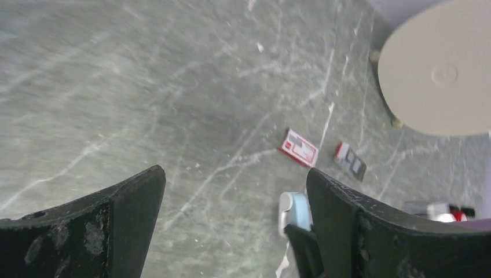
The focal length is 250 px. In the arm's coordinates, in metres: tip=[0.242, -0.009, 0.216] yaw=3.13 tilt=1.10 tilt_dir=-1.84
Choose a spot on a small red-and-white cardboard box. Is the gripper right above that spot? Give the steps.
Small red-and-white cardboard box: at (300, 147)
Going straight down, the gripper lands at: (169, 174)
Offset right in the image ≈ 0.205 m
Offset up in the image ≈ 0.046 m
Image right, in the arm's axes = (cos(yaw), sin(yaw)) = (cos(3.13), sin(3.13)) = (-1.000, 0.012)
Image up, in the arm's axes = (-sin(yaw), cos(yaw)) = (-0.012, -1.000)
Move = offset right × image right + offset up × image up = 0.205 × (-1.000, 0.012) + 0.046 × (-0.012, -1.000) = (-0.206, -0.044) m
New position = tip + move = (0.242, -0.009) + (-0.206, -0.044) = (0.036, -0.053) m
Length of the move = √((-0.206)² + (-0.044)²) = 0.211 m
Lined up (within 0.02 m)? 0.211 ≥ 0.02, so no
